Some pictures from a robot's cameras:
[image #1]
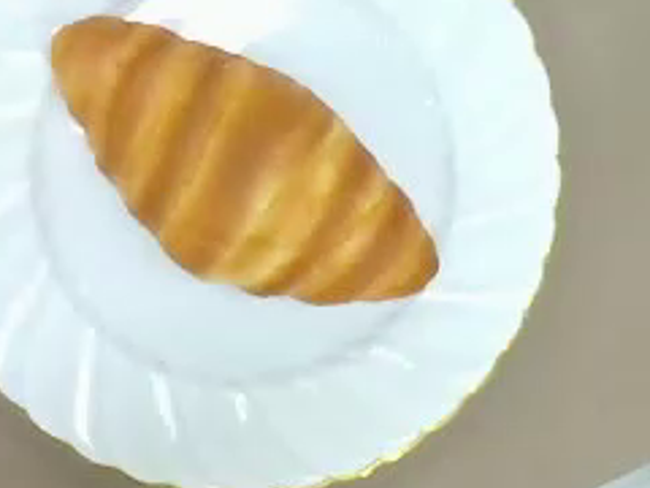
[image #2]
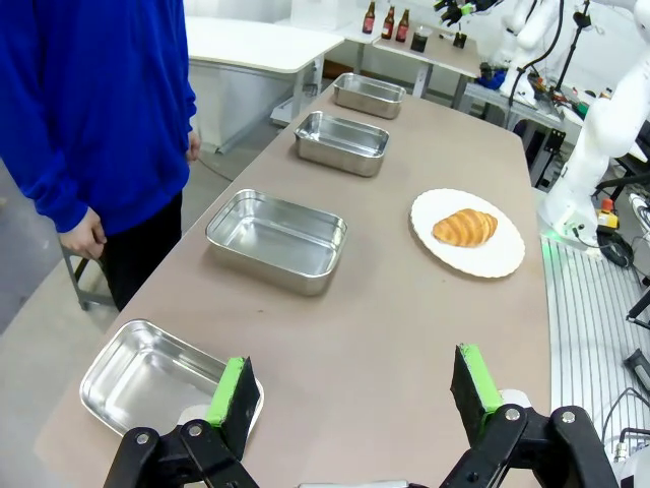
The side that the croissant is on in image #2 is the right.
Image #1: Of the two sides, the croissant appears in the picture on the left.
